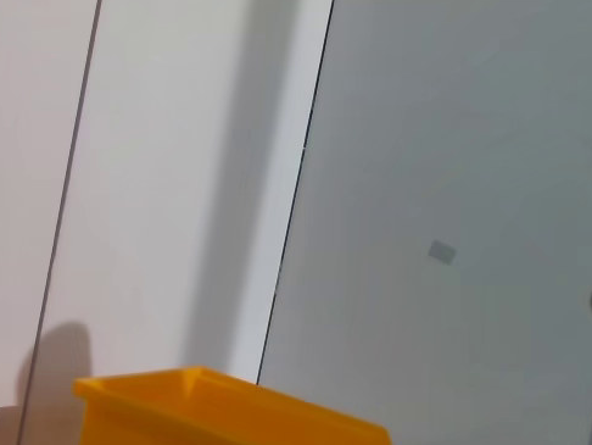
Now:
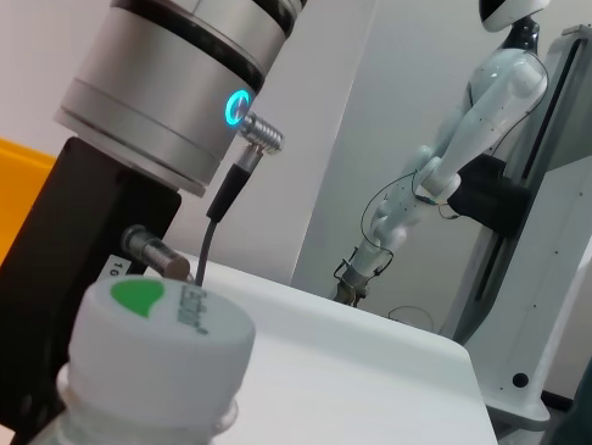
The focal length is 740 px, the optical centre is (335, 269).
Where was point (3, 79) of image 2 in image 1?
[299, 341]
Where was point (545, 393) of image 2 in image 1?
out of view
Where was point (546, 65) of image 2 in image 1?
out of view
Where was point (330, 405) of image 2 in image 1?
out of view
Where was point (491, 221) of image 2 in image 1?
out of view
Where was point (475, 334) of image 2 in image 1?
out of view
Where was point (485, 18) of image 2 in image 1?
out of view
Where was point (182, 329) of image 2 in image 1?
out of view
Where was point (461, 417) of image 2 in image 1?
out of view
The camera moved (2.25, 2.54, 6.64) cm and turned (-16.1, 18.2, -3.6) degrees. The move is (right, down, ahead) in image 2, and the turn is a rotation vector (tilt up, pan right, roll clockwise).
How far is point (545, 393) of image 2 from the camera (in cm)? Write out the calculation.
In image 1: out of view, so can't triangulate
Estimated depth ~ 295.2 cm
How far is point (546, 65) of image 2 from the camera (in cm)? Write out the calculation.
In image 1: out of view, so can't triangulate
Estimated depth ~ 202.8 cm
